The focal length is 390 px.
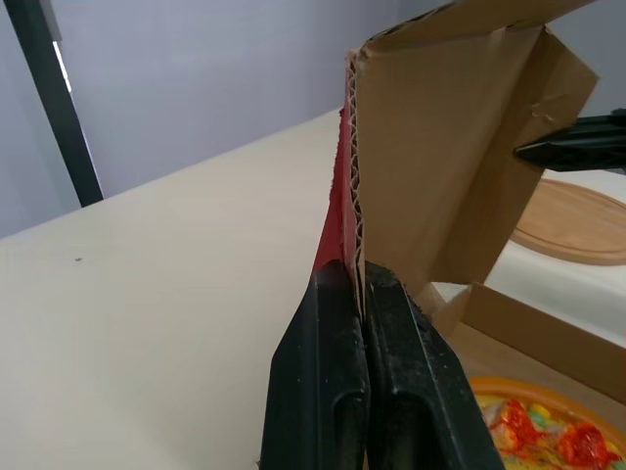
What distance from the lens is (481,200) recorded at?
0.902 ft

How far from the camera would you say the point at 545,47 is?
0.222m

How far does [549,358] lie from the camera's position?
1.007 feet

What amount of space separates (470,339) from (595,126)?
7.37 inches

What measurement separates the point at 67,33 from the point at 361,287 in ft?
2.425

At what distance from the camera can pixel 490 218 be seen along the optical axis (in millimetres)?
281

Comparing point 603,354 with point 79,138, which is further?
point 79,138

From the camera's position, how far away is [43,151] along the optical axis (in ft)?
2.111

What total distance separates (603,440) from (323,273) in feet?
0.861

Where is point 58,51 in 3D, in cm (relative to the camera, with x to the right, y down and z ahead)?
(-40.7, -29.2, 59.8)

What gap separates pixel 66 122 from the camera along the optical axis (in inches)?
24.84

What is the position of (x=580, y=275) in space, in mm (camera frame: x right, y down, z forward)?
(293, 44, 418)

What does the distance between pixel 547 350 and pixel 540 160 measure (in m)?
0.157

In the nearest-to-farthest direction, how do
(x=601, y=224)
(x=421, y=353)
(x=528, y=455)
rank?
(x=421, y=353)
(x=528, y=455)
(x=601, y=224)

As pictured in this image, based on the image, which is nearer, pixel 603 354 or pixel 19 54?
pixel 603 354

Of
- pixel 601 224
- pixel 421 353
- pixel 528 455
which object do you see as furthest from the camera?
pixel 601 224

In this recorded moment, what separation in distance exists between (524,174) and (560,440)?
17.1cm

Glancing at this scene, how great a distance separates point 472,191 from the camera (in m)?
0.273

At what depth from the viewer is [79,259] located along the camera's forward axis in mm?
458

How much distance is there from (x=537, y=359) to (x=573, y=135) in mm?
182

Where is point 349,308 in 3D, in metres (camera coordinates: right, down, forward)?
(0.006, 0.013, 0.069)

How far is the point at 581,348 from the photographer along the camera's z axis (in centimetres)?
29.2

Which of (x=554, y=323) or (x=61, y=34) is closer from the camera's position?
(x=554, y=323)
